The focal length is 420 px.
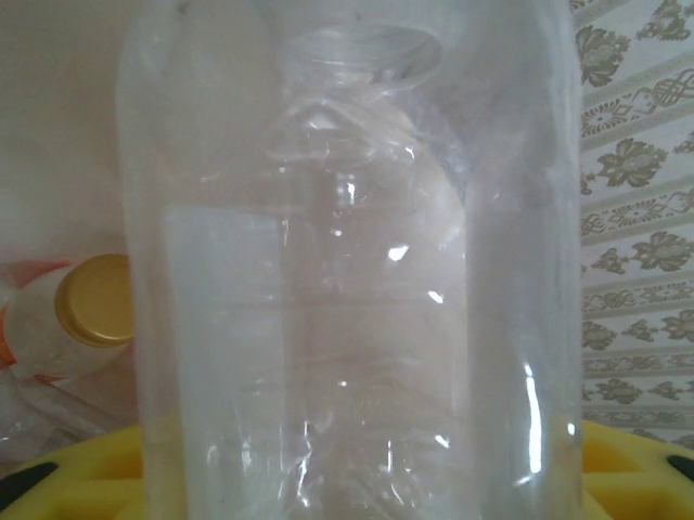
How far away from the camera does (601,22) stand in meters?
0.448

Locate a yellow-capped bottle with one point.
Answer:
[81, 320]

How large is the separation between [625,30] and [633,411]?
649 mm

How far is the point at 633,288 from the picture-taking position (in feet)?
2.029

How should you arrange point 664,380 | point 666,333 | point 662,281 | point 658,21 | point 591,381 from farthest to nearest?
point 591,381 > point 664,380 > point 666,333 > point 662,281 > point 658,21

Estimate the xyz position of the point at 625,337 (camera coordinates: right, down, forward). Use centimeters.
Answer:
(44.3, 12.4, 67.6)

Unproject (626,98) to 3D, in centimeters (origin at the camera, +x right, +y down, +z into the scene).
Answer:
(31.6, -18.7, 48.0)

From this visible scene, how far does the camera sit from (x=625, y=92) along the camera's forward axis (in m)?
0.477

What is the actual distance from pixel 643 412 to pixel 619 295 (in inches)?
10.98

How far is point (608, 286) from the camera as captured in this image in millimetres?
634

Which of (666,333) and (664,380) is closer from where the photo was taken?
(666,333)

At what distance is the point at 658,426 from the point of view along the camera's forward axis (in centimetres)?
75.9

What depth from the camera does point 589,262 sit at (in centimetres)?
62.4

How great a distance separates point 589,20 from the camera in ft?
1.482

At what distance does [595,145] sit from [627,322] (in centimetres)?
30.4

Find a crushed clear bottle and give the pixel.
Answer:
(347, 271)

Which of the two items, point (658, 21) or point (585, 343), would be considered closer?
point (658, 21)

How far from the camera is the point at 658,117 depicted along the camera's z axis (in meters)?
0.478

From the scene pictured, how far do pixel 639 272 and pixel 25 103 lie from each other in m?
0.725
